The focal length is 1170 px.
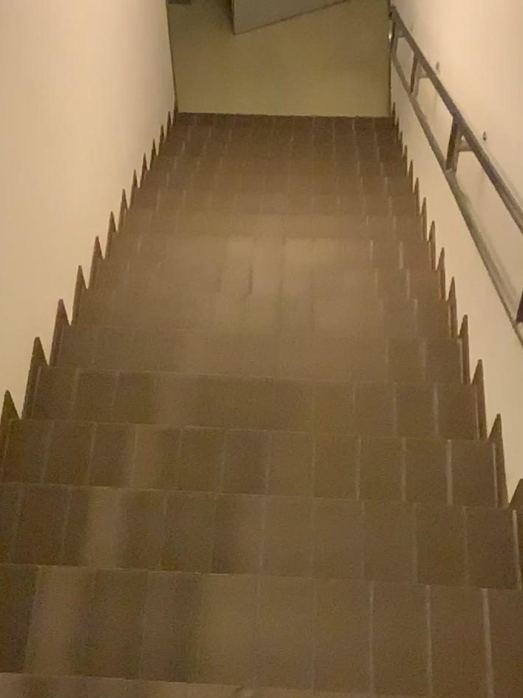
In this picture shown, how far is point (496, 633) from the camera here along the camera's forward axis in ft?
7.07

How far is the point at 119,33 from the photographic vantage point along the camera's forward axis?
15.0 ft

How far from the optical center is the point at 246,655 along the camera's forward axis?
2094mm

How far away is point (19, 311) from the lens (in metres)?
3.04

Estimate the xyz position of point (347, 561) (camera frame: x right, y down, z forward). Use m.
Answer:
(0.17, 0.43, 2.38)

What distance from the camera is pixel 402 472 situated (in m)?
2.76

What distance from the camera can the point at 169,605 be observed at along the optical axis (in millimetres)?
2187

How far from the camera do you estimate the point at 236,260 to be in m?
4.20

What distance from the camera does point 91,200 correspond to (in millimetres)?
4085

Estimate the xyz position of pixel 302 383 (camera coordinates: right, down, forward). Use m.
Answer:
(0.11, 0.10, 3.22)

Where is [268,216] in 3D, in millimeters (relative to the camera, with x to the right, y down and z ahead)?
(30, -522, 4722)

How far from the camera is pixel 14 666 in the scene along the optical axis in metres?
2.04

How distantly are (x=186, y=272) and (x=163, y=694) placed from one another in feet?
7.68
